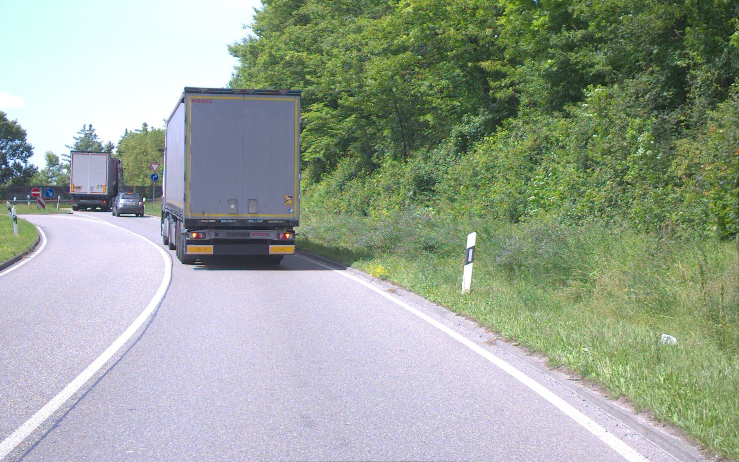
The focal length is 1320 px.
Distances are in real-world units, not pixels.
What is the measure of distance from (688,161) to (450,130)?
21.9 metres

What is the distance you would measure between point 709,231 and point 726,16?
16.0 feet

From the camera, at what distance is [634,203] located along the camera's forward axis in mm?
22577

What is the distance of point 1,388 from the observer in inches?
428

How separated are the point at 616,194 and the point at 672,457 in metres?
16.1

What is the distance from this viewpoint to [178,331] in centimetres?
1543

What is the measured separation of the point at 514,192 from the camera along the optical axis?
29.7 meters

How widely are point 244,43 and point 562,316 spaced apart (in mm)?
62218

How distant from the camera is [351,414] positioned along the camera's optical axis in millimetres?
9538

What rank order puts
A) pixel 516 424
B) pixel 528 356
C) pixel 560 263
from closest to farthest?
pixel 516 424 → pixel 528 356 → pixel 560 263

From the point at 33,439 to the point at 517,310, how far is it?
866 centimetres

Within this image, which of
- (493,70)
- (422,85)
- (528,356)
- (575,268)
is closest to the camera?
(528,356)

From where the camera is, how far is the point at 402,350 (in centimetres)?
1361

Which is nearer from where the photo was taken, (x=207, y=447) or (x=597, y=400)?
(x=207, y=447)

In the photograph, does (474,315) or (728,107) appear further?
(728,107)

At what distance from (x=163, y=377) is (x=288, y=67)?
52952 mm

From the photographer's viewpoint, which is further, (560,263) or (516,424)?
(560,263)

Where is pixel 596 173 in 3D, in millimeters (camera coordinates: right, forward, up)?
(4426, 25500, 1012)

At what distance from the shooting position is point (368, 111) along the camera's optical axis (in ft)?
169

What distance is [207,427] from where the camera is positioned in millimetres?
8965

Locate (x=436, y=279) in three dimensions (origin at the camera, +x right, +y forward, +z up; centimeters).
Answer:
(111, 2105, -85)

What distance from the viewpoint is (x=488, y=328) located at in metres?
15.2

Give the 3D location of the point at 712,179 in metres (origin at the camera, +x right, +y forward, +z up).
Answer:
(5.08, 19.40, 0.69)
